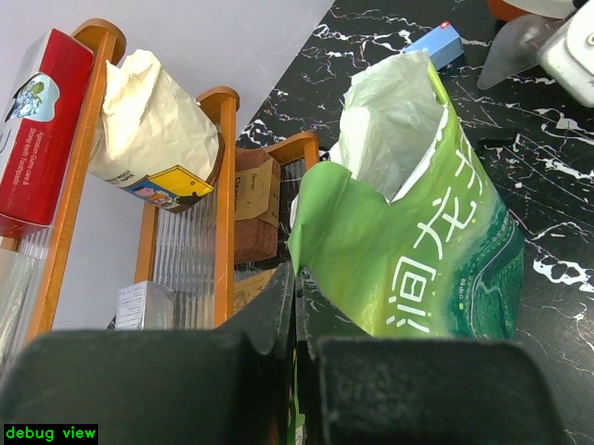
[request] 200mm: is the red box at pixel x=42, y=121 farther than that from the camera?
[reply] Yes.
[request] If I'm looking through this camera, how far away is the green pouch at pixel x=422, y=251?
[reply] Somewhere near 206mm.
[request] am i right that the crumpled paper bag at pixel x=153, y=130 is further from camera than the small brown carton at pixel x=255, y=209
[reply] No.
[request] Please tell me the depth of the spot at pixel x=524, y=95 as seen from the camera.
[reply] It's 412mm away.
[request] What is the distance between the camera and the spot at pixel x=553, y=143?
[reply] That's 379mm.
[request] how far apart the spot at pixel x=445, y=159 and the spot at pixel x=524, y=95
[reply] Best guess: 301mm.
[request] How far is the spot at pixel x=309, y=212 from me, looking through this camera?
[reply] It's roughly 146mm from the lens.
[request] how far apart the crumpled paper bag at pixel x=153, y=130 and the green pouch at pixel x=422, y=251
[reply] Around 259mm.
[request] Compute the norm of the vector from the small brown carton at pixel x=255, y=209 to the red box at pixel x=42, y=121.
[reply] Straight line: 245mm.
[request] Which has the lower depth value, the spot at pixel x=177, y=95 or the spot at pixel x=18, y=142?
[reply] The spot at pixel x=18, y=142, I think.
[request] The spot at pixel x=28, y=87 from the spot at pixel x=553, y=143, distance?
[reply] Roughly 509mm in a straight line.
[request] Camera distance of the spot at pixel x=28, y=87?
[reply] 308mm or so.
